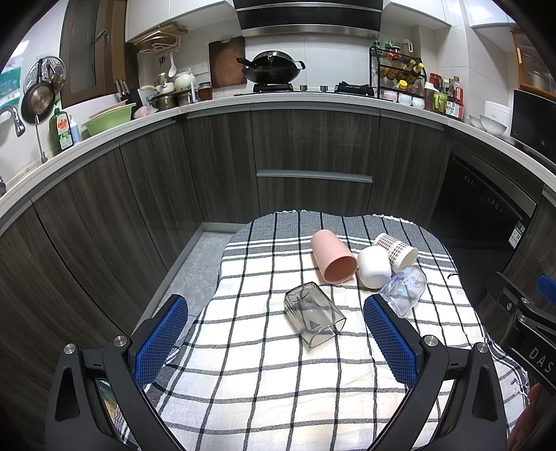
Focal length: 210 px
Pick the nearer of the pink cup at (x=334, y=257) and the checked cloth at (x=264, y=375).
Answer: the checked cloth
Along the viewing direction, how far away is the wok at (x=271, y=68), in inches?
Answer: 33.0 inches
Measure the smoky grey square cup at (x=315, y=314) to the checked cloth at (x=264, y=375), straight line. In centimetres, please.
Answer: 12.3 centimetres
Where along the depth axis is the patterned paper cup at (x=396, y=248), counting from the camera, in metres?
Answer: 0.395 metres
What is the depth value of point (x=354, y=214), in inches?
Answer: 43.6 inches
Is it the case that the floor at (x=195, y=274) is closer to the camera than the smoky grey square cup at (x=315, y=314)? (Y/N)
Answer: N
